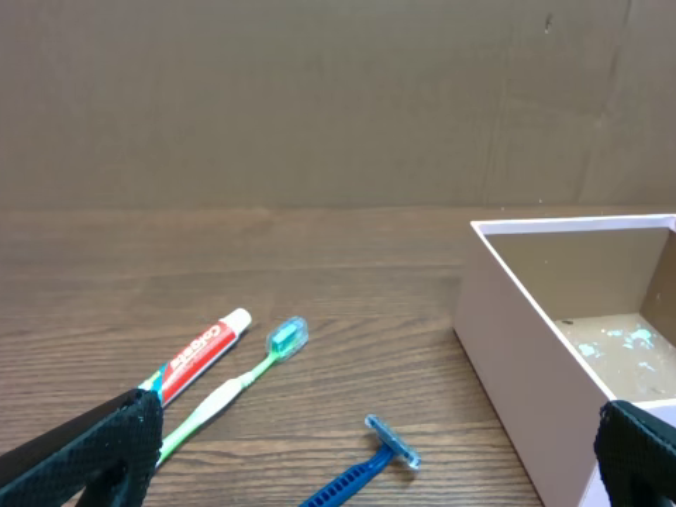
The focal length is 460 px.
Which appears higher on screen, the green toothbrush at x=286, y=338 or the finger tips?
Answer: In the image, the green toothbrush at x=286, y=338 appears higher than the finger tips.
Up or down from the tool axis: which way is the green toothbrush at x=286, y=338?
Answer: Move the gripper down.
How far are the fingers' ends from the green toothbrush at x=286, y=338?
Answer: Estimated at 26.6 cm.
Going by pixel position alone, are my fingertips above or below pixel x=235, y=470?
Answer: The fingertips appear above pixel x=235, y=470 in the shot.
